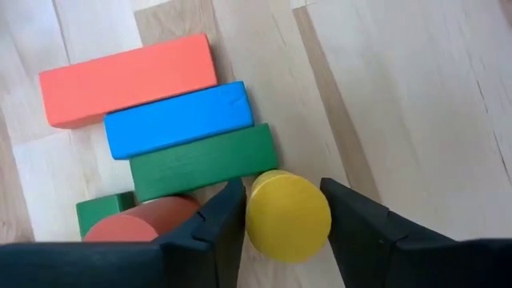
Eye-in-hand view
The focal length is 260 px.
The yellow cylinder is approximately 0.029 m in width.
Comparing the yellow cylinder with the green bar @ 174,170, the nearer to the camera is the yellow cylinder.
The physical width of the green bar @ 174,170 comes out to 0.023 m.
The length of the green bar @ 174,170 is about 0.074 m.
